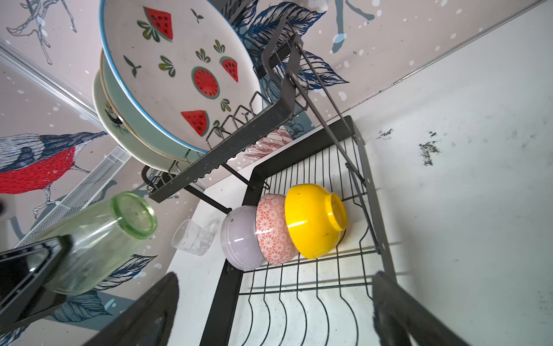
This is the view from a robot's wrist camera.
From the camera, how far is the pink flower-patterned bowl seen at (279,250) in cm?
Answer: It's about 29.5 centimeters away.
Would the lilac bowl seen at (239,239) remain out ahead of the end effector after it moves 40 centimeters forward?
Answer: nope
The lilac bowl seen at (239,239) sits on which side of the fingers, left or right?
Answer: Confirmed: left.
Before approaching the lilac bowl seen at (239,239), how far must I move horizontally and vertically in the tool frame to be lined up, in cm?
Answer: Shift 5.9 centimeters left and 16.2 centimeters down.
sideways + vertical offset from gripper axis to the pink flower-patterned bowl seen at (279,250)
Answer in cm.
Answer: It's 0.9 centimeters right and 14.7 centimeters down.
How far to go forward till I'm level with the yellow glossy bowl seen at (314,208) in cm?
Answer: Around 15.5 centimeters forward.
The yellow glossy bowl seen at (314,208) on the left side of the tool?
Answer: nope
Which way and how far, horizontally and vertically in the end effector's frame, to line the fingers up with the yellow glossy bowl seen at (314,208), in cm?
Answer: It's 5.6 centimeters right and 7.7 centimeters down.
